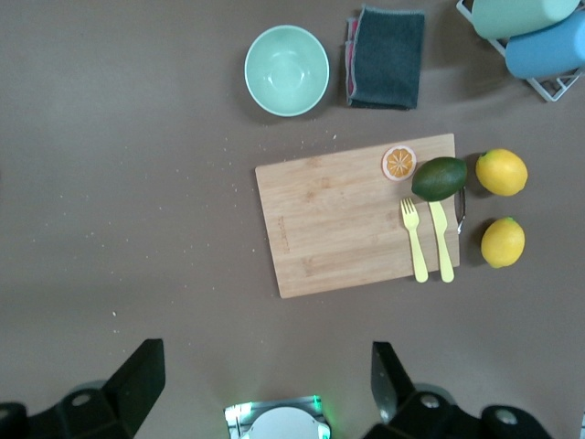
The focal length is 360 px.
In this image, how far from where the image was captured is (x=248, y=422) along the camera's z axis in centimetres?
72.2

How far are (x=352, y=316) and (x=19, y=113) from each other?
0.651 m

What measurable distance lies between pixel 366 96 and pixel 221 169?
25.6 cm

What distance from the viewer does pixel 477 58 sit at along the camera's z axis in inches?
21.91

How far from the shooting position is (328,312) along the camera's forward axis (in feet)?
2.173

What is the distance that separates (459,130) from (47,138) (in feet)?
2.186

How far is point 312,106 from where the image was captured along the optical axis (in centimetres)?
50.9

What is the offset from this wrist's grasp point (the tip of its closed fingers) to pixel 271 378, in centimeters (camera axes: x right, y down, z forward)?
(-3.5, 25.0, 53.2)

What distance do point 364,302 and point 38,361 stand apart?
2.045 ft

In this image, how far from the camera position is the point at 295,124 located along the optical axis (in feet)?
1.870

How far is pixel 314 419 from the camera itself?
0.719 m

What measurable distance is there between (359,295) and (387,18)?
0.460 meters

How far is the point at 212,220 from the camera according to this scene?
0.605 meters

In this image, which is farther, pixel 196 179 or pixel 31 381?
pixel 31 381

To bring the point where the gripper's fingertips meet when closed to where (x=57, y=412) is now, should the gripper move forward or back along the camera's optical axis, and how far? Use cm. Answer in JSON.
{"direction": "back", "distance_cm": 6.4}

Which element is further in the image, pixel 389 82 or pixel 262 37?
pixel 389 82

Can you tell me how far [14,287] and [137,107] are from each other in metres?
0.394

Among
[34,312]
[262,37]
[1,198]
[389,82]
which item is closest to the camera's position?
[262,37]

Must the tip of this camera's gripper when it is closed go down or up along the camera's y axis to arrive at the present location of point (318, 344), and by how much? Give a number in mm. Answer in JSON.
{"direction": "down", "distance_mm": 178}

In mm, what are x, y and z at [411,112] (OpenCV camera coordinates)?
(190, -178, 573)

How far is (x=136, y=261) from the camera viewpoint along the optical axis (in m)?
0.618

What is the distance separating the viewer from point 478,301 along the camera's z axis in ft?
2.208

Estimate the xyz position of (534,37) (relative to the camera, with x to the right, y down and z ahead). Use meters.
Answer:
(0.313, -0.239, 0.458)

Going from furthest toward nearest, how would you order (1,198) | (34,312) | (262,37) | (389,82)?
(34,312) → (1,198) → (389,82) → (262,37)

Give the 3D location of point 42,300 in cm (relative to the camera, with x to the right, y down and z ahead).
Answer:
(-45.4, 14.2, 62.9)

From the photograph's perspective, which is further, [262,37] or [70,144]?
[70,144]

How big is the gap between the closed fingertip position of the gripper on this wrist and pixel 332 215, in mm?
446
